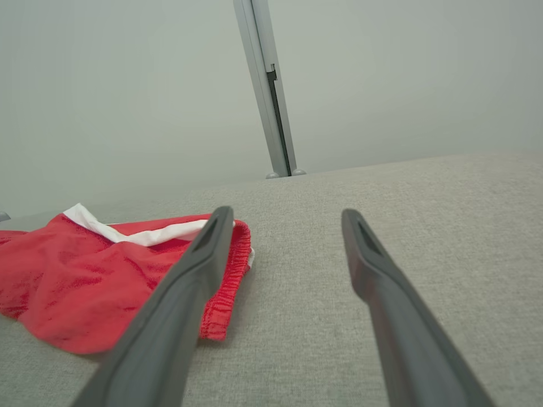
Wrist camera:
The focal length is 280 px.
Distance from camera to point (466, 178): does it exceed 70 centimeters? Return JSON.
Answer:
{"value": false}
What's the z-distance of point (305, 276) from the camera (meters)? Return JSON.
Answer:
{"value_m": 0.230}
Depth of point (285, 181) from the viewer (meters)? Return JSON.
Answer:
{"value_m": 0.413}
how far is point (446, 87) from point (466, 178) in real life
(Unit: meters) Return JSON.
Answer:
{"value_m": 0.353}
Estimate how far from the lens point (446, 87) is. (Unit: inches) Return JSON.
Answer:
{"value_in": 21.8}
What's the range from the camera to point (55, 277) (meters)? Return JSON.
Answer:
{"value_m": 0.255}
